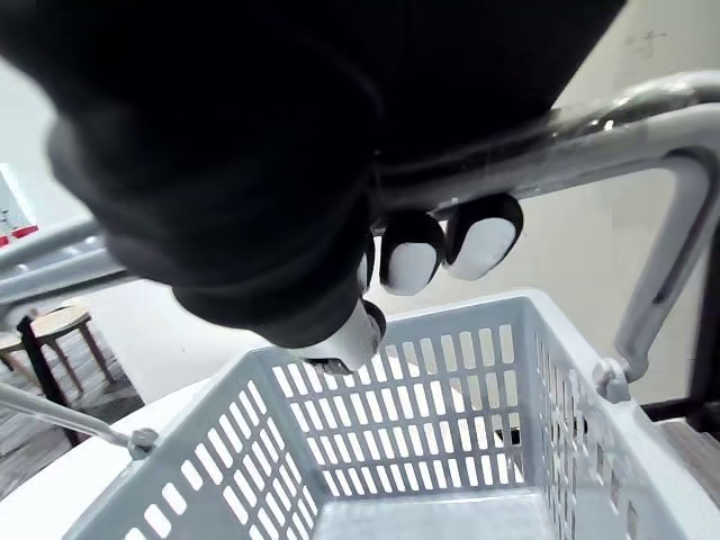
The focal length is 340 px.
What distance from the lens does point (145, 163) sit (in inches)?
1.86

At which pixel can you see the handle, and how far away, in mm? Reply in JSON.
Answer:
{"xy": [631, 152], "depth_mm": 74}

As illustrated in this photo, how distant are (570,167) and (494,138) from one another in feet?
0.066

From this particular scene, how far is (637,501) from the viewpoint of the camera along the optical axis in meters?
0.103

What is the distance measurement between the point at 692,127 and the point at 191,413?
27.5 cm

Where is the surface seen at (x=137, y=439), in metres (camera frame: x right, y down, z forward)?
(-0.124, 0.091, 0.198)

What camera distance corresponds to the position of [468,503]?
0.298 m

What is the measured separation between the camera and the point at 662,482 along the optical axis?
0.301ft

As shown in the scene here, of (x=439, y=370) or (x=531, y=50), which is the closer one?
(x=531, y=50)

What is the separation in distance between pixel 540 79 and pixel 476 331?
0.733ft

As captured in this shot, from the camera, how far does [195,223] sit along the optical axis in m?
0.053

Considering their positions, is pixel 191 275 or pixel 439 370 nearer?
pixel 191 275

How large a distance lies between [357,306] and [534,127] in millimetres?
58

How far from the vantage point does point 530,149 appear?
75 mm

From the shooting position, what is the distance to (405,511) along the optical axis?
0.309 m

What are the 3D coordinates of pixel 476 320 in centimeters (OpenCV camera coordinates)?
(9.6, 2.8, 26.0)

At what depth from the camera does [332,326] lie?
0.083 meters

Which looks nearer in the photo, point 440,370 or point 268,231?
point 268,231
